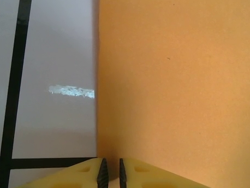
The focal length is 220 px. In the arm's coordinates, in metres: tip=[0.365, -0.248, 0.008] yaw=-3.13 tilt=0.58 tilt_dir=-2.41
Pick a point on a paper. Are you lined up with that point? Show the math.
Paper: at (187, 66)
Where the gripper would land: (112, 167)
Error right in the image: about 0.038 m
Error up in the image: about 0.044 m
Image right, in the arm's axes = (cos(yaw), sin(yaw)) = (cos(-3.13), sin(-3.13)) = (-1.000, -0.012)
Image up, in the arm's axes = (-sin(yaw), cos(yaw)) = (0.012, -1.000)
Move = error right * image right + error up * image up = 0.038 * (-1.000, -0.012) + 0.044 * (0.012, -1.000) = (-0.037, -0.044) m
Goal = tip + move = (0.365, -0.248) + (-0.037, -0.044) = (0.328, -0.292) m
Length of the move = sqrt((-0.037)^2 + (-0.044)^2) = 0.057 m
Lined up (within 0.02 m)? 0.057 >= 0.02, so no
